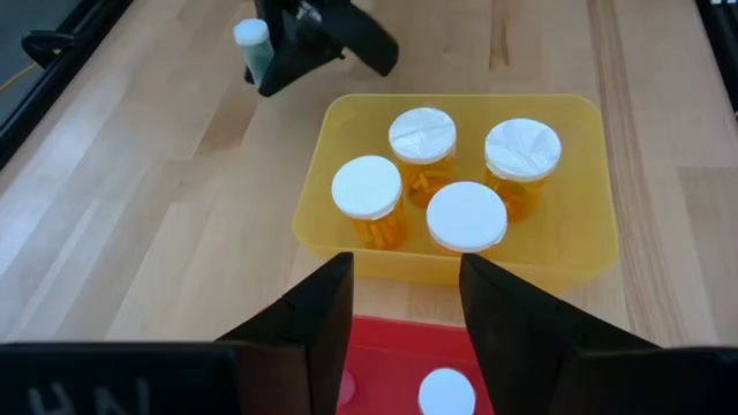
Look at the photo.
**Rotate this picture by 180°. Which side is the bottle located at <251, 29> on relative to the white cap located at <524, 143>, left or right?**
Right

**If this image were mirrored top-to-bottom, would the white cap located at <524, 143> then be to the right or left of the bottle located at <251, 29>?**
Right

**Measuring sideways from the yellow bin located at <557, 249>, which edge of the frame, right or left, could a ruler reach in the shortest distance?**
Right

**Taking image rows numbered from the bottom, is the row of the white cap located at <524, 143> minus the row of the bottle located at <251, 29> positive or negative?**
Negative

